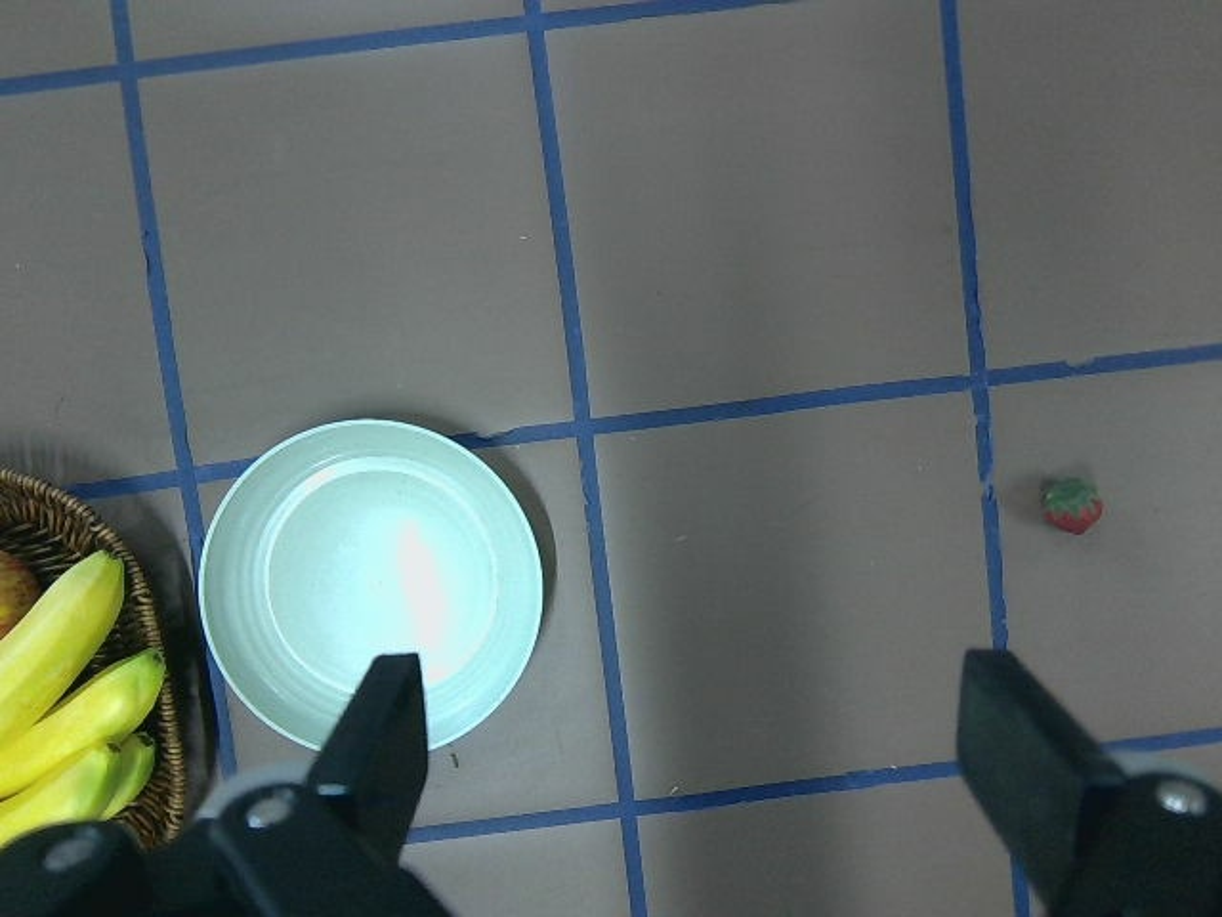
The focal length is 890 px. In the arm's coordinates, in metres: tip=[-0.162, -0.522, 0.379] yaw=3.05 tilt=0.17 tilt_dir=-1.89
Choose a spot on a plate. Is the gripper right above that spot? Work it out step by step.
Plate: pixel (367, 539)
Spot straight below the gripper: (637, 491)
Gap right in the image: about -0.159 m
Gap up in the image: about -0.025 m
Image right, in the arm's axes = (cos(yaw), sin(yaw)) = (cos(3.05), sin(3.05)) = (-0.996, 0.091)
Image up, in the arm's axes = (-sin(yaw), cos(yaw)) = (-0.091, -0.996)
Move = gap right * image right + gap up * image up = -0.159 * (-0.996, 0.091) + (-0.025) * (-0.091, -0.996) = (0.161, 0.010) m
Goal = tip + move = (-0.162, -0.522) + (0.161, 0.010) = (-0.001, -0.512) m
Length of the move = sqrt(0.161^2 + 0.010^2) = 0.161 m
Lined up (within 0.02 m)? 0.161 >= 0.02, so no
